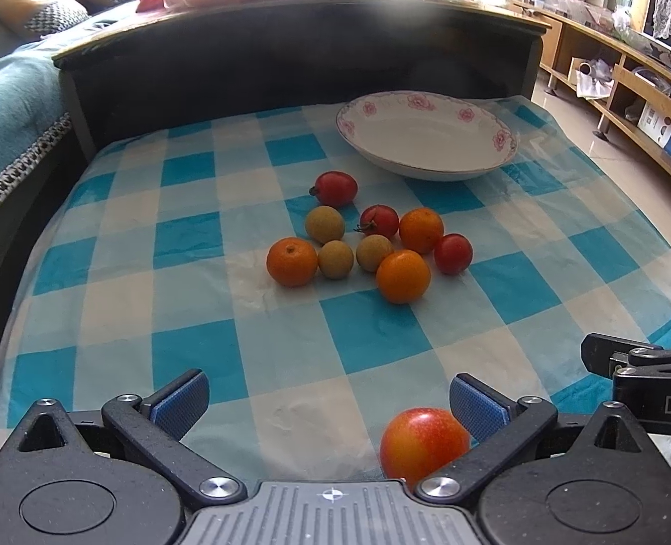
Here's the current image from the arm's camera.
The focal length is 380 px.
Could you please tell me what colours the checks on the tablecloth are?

Blue and white

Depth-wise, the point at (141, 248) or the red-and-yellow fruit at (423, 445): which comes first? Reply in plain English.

I'd say the red-and-yellow fruit at (423, 445).

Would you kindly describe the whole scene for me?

A table with a checked cloth holds a cluster of small round fruits and tomatoes, with a floral-patterned dish behind them. A larger red-and-yellow fruit sits near the black gripper at the bottom of the view. There is a wooden shelf unit in the background on the right.

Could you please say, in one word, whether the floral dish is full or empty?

Empty

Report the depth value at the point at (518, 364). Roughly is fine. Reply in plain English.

The camera is 21 centimeters from the point at (518, 364).

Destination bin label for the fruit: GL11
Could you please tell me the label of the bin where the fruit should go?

The fruit should go in the bin labelled GL11.

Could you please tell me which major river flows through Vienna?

The Danube

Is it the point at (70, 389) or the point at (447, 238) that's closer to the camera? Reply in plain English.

The point at (70, 389) is the nearer one.

